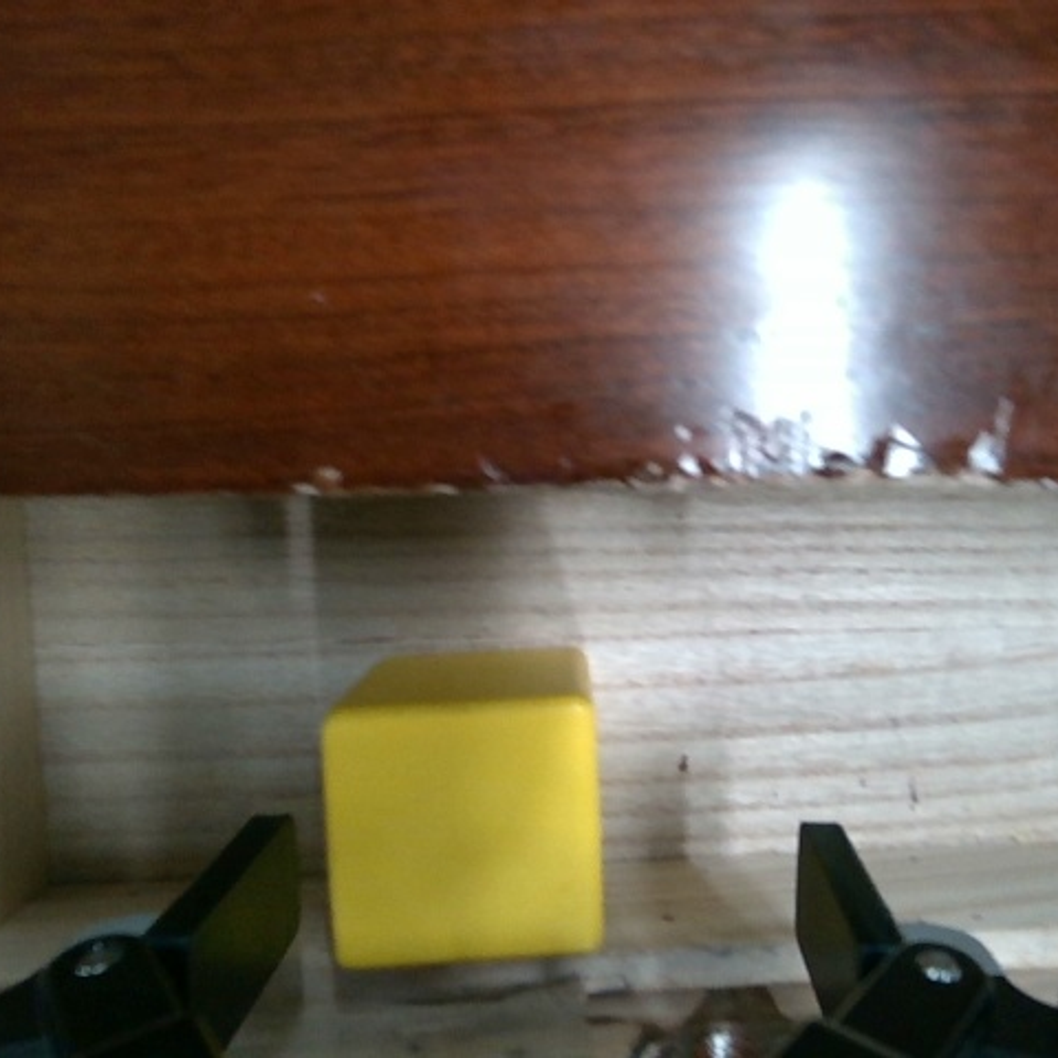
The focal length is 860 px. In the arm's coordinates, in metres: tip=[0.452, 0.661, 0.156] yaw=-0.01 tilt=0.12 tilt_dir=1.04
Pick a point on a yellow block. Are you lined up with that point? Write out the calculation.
Yellow block: at (468, 805)
Where the gripper would land: (555, 842)
Gap right in the picture ≈ -0.015 m
Gap up in the picture ≈ 0.012 m
Picture right, in the arm's axes = (cos(yaw), sin(yaw)) = (cos(-0.01), sin(-0.01)) = (1.000, -0.010)
Picture up, in the arm's axes = (-sin(yaw), cos(yaw)) = (0.010, 1.000)
Move = gap right × picture right + gap up × picture up = -0.015 × (1.000, -0.010) + 0.012 × (0.010, 1.000) = (-0.015, 0.012) m
Goal = tip + move = (0.452, 0.661) + (-0.015, 0.012) = (0.437, 0.673) m
Distance to move = √((-0.015)² + 0.012²) = 0.019 m
Lined up (within 0.02 m)? 0.019 < 0.02, so yes
